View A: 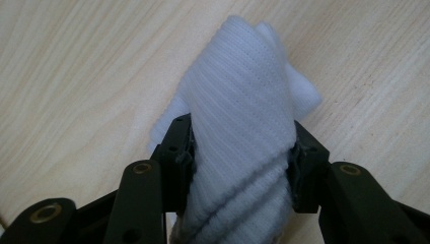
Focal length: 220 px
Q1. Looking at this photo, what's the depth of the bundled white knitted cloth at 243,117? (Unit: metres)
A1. 0.08m.

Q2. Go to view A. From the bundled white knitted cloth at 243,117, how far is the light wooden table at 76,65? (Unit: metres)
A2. 0.12m.

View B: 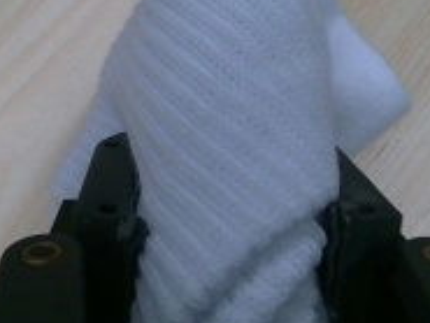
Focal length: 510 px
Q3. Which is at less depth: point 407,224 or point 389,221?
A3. Point 389,221.

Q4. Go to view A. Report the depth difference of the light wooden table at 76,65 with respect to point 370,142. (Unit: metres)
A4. 0.04m.

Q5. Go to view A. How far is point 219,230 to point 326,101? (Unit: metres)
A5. 0.08m.

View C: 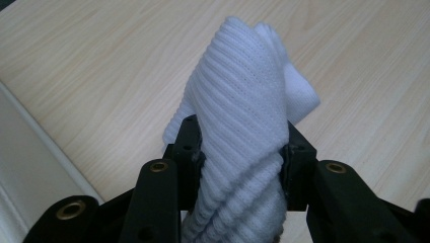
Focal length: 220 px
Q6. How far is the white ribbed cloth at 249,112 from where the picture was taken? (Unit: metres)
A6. 0.08m.

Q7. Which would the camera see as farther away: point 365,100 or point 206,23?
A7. Point 206,23.

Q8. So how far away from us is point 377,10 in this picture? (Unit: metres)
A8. 0.28m.

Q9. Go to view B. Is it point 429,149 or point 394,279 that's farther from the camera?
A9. Point 429,149.

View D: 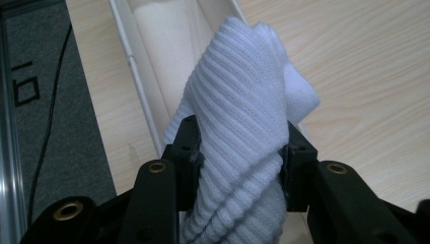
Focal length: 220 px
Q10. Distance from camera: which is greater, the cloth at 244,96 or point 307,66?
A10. Point 307,66.

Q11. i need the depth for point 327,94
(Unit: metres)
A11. 0.28m.

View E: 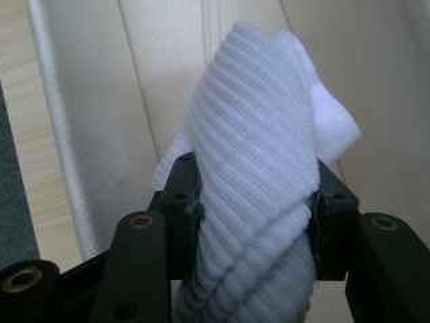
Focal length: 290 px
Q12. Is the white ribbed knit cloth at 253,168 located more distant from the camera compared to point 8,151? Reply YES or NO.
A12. NO.

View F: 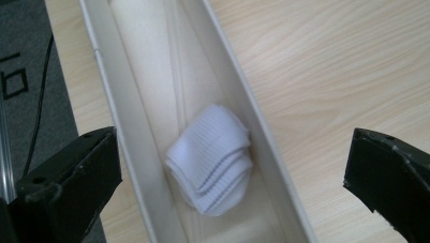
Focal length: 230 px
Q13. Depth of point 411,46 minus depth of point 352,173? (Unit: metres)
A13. 0.21m.

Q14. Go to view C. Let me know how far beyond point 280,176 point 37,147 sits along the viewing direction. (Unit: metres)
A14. 0.16m.

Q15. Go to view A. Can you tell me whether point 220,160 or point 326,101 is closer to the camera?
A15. Point 220,160.

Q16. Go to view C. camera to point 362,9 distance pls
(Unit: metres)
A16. 0.28m.

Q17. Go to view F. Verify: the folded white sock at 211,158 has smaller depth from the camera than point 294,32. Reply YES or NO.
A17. YES.

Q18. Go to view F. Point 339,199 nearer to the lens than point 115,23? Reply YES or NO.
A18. YES.

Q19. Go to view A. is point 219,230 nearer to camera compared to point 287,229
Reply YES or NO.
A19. YES.

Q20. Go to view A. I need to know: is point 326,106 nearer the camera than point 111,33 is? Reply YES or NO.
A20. YES.

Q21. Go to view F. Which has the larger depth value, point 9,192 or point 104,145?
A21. Point 9,192.

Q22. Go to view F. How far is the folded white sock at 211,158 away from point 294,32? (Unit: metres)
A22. 0.21m.

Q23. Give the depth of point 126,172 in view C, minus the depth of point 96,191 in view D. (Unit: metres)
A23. -0.62m.

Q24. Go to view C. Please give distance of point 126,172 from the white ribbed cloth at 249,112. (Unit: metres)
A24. 0.20m.

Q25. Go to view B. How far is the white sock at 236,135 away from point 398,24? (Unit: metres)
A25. 0.11m.

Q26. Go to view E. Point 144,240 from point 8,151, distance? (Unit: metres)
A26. 0.96m.

